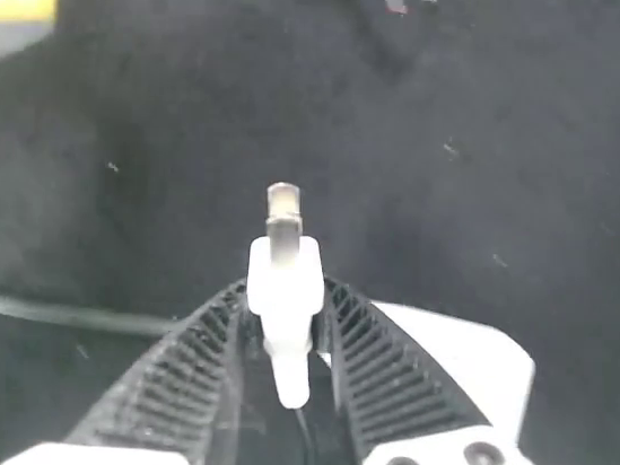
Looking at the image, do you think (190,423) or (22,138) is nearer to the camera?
(190,423)

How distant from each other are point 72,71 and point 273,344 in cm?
10.9

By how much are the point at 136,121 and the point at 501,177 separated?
4.56 inches

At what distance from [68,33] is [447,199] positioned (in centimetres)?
12.9

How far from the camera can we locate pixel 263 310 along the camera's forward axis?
0.388 ft

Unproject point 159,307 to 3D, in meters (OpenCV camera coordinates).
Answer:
(-0.047, 0.024, 0.164)

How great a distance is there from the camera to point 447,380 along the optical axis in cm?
9.1

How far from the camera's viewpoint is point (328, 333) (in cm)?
11.8

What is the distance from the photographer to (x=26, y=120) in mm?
163

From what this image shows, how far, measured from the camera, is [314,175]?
0.16m

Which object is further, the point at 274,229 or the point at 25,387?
the point at 25,387

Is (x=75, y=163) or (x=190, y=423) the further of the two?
(x=75, y=163)

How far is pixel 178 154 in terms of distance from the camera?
0.16 metres

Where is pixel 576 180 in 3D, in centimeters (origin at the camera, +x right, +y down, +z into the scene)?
(8.3, -1.6, 15.9)

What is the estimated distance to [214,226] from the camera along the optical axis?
16.3 centimetres

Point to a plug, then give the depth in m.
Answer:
(284, 263), 0.121 m

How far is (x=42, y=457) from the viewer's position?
0.08 m

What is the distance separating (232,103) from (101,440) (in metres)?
0.11
